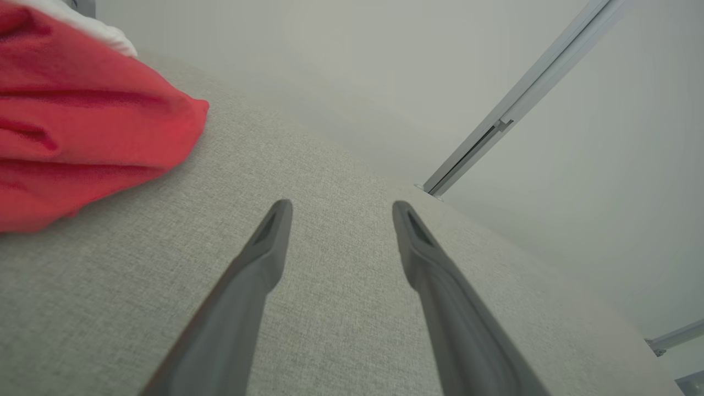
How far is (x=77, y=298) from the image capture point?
0.129 meters

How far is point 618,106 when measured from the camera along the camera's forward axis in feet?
1.891

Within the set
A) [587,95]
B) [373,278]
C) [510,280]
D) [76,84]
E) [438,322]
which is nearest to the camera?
[438,322]

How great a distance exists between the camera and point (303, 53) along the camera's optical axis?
24.12 inches

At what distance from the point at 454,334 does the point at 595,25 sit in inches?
29.04

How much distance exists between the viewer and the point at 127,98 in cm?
16.4

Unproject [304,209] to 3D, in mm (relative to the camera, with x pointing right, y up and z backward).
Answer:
(-43, -18, -251)

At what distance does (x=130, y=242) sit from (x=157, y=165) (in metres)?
0.049

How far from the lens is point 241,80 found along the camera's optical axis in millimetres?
668

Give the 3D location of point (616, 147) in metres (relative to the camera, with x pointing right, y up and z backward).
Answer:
(0.636, 0.102, -0.623)

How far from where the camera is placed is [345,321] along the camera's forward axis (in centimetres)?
19.1

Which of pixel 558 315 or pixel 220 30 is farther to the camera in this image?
pixel 220 30

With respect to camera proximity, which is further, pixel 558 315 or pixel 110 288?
pixel 558 315

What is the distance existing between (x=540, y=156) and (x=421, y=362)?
67.1cm

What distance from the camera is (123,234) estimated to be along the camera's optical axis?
16.0cm

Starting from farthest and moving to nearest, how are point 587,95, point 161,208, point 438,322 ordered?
point 587,95 > point 161,208 > point 438,322

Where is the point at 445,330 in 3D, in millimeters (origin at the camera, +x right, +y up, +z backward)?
(22, -33, -62)

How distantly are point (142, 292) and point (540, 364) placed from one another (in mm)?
344

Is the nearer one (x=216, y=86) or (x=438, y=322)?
(x=438, y=322)

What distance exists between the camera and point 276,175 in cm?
26.9

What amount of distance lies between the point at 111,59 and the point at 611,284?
4.154 feet

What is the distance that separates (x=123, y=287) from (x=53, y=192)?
0.060 m

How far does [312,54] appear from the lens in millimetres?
611
